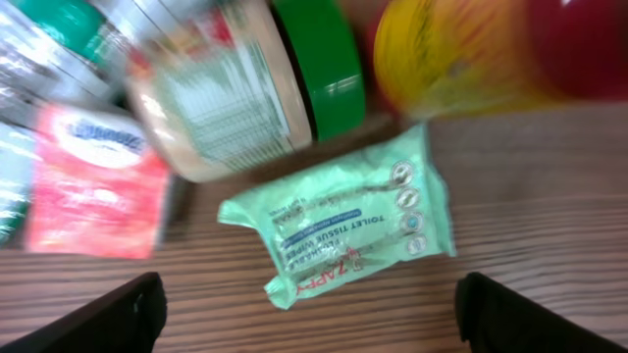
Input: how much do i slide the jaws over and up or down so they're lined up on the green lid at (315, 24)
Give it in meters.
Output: Right: 0.001 meters, up: 0.071 meters.
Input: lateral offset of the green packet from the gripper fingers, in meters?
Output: Right: 0.020 meters.
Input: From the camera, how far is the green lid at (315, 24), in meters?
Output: ~0.122 meters.
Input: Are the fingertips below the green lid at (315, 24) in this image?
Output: Yes.
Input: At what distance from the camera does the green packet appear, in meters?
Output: ~0.176 meters.
